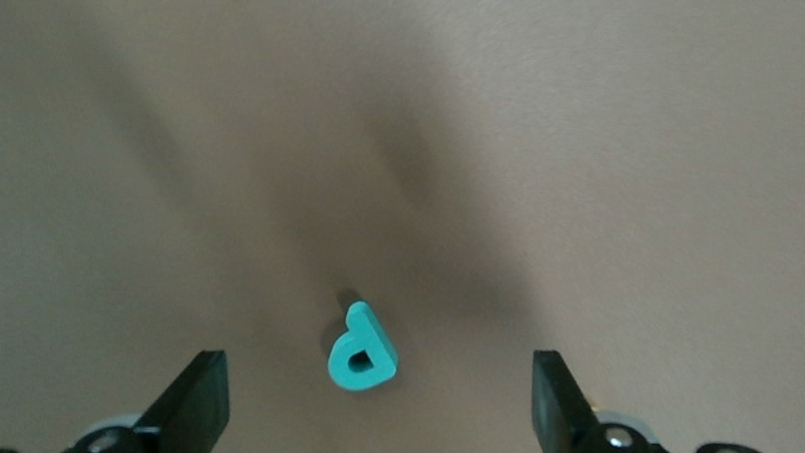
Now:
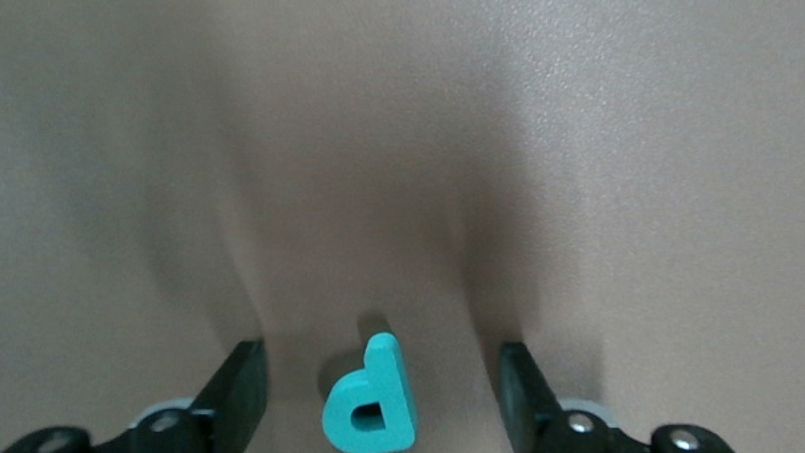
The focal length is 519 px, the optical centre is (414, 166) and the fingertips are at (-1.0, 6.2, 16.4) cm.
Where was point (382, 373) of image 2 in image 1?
[363, 330]
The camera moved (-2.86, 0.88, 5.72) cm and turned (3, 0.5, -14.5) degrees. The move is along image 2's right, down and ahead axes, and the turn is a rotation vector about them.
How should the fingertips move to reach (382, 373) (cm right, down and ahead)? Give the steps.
Same point in image 1: (363, 330)
Lens distortion: small
With the camera's turn undone = (363, 330) rotated by (-3, -0.5, 14.5) degrees = (314, 341)
Disparity in x = 314 - 382 = -68 px
Pixels from centre = 314 - 414 = -100 px
Depth = (focal length · move right - pixels from centre · move ahead) / disparity = (519 · (-2.86) - (-100) · 5.72) / (-68) = (-1484.34 - (-572)) / (-68) = -912.34 / (-68) = 13.4 cm
Right of the camera = (x - centre x) · depth / focal length = (382 - 414) · 13.4 / 519 = -0.8 cm
Down from the camera = (y - centre y) · depth / focal length = (373 - 166) · 13.4 / 519 = 5.3 cm
Offset = (right, down, depth) - fingertips = (-0.8, 5.3, 13.4) - (-1.0, 6.2, 16.4) = (0.2, -0.9, -3.0) cm
If I closed now, would that point be between the fingertips? maybe
